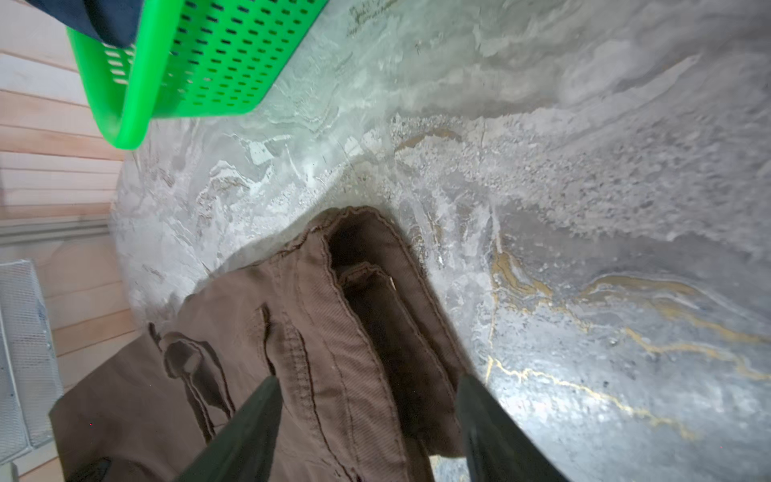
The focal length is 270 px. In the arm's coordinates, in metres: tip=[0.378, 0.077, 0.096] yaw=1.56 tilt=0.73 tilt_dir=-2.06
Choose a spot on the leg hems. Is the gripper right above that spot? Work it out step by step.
Leg hems: pixel (358, 258)
Where the gripper would land: (449, 311)
Offset right in the picture ≈ -0.059 m
Offset up in the picture ≈ 0.023 m
Picture right, in the arm's axes = (cos(yaw), sin(yaw)) = (cos(1.56), sin(1.56)) = (0.011, 1.000)
Picture up, in the arm's axes = (-sin(yaw), cos(yaw)) = (-1.000, 0.011)
Move = offset right · picture right + offset up · picture up = -0.059 · (0.011, 1.000) + 0.023 · (-1.000, 0.011) = (-0.024, -0.059) m
New position = tip + move = (0.378, 0.077) + (-0.024, -0.059) = (0.354, 0.018) m
Distance to move = √((-0.024)² + (-0.059)²) = 0.064 m
Lined up (within 0.02 m)? 0.064 ≥ 0.02, so no
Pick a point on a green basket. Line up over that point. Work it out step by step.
Green basket: pixel (217, 54)
Where the gripper would land: (449, 311)
Offset right in the picture ≈ -0.119 m
Offset up in the picture ≈ 0.139 m
Picture right, in the arm's axes = (cos(yaw), sin(yaw)) = (cos(1.56), sin(1.56)) = (0.011, 1.000)
Picture up, in the arm's axes = (-sin(yaw), cos(yaw)) = (-1.000, 0.011)
Move = offset right · picture right + offset up · picture up = -0.119 · (0.011, 1.000) + 0.139 · (-1.000, 0.011) = (-0.140, -0.117) m
New position = tip + move = (0.378, 0.077) + (-0.140, -0.117) = (0.238, -0.040) m
Distance to move = √((-0.140)² + (-0.117)²) = 0.182 m
Lined up before moving (within 0.02 m)? 0.182 ≥ 0.02, so no
